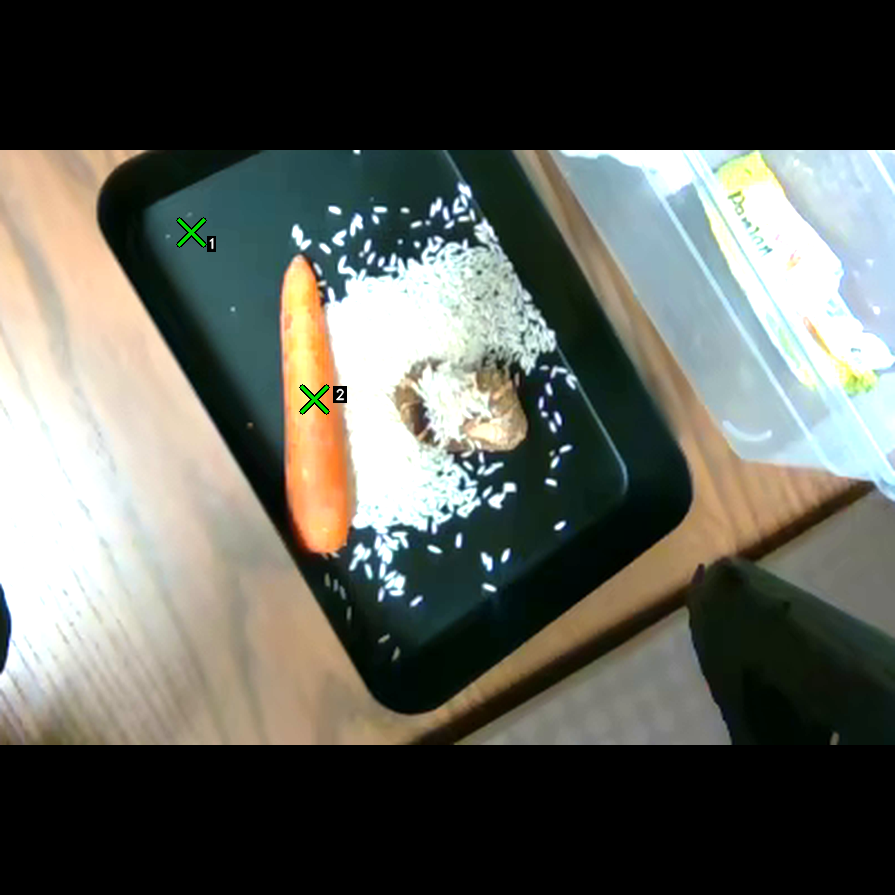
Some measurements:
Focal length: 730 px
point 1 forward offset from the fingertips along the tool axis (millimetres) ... 265
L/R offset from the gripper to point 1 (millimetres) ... 77 left
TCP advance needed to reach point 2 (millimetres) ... 216
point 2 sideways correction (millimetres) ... 17 left
